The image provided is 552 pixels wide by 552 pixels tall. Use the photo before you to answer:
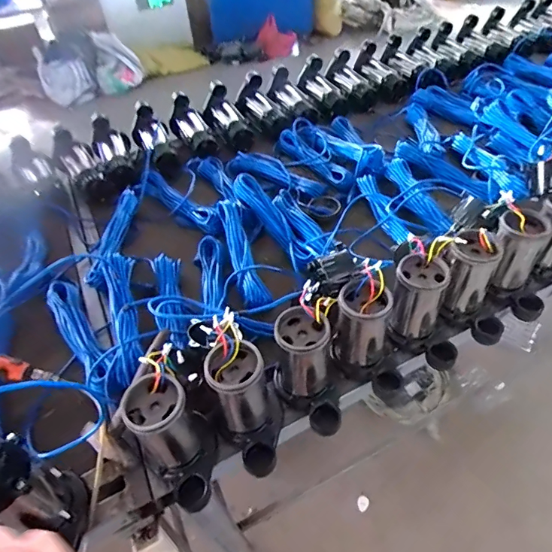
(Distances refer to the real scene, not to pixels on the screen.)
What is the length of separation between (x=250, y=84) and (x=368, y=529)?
1.598 meters

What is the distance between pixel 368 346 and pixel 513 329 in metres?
1.326

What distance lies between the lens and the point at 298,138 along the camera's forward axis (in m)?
1.410

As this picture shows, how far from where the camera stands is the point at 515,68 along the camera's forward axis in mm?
1753

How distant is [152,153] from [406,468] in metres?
1.404

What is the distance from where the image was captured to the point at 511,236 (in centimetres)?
84.6

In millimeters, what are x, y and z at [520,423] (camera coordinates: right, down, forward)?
(866, 520, 1479)

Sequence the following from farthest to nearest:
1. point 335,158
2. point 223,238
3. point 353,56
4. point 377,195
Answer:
1. point 353,56
2. point 335,158
3. point 377,195
4. point 223,238

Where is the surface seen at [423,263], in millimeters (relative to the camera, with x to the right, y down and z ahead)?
(278, -23, 789)

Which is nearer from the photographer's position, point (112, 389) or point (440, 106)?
point (112, 389)

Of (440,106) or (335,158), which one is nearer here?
(335,158)

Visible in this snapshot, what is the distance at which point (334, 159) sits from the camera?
52.10 inches

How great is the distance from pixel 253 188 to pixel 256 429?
69.0 cm

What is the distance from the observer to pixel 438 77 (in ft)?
5.501

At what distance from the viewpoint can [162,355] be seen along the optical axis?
0.706 meters

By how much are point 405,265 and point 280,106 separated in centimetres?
102.7

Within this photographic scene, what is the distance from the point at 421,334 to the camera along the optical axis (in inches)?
32.99

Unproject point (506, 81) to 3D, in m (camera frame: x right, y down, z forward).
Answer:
(0.867, -0.731, 1.582)

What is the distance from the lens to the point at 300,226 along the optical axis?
1123 mm

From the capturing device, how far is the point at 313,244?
3.303 ft

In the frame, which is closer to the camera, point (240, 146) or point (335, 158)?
point (335, 158)

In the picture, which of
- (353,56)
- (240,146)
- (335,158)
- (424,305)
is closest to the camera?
(424,305)

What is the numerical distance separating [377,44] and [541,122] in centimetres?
73.1
